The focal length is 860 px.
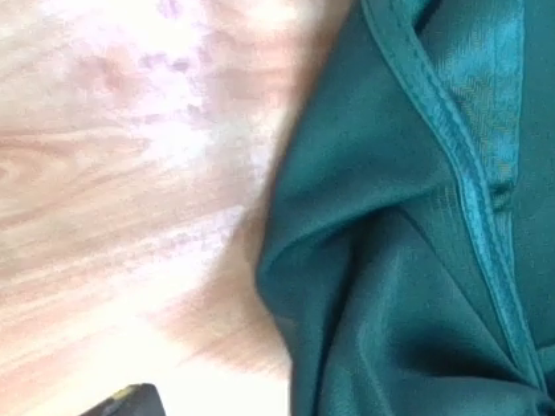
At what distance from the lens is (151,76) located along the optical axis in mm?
181

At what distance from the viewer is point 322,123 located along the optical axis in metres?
0.195

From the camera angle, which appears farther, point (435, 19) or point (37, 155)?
point (435, 19)

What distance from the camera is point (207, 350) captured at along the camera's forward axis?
20.1cm

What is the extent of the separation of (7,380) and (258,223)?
63 mm

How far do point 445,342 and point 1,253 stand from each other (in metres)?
0.106

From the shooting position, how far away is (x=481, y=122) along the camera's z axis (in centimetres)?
21.3

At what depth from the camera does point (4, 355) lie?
18.2 centimetres

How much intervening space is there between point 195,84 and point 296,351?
6.5cm

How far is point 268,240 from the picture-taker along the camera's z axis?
19.8cm

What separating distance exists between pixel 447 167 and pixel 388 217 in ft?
0.060

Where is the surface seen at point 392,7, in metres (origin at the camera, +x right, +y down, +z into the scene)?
(0.026, -0.044, 0.193)

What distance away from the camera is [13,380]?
0.183 meters

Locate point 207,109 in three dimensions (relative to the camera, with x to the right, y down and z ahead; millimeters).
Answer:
(-14, -20, 187)

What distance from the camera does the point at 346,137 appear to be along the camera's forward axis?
0.196 m

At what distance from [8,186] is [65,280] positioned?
0.022 m

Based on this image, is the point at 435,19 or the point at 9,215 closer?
the point at 9,215

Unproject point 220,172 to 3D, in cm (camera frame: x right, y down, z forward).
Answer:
(-1.2, -0.7, 19.2)

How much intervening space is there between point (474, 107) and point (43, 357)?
11.5 cm

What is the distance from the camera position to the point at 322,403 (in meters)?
0.196
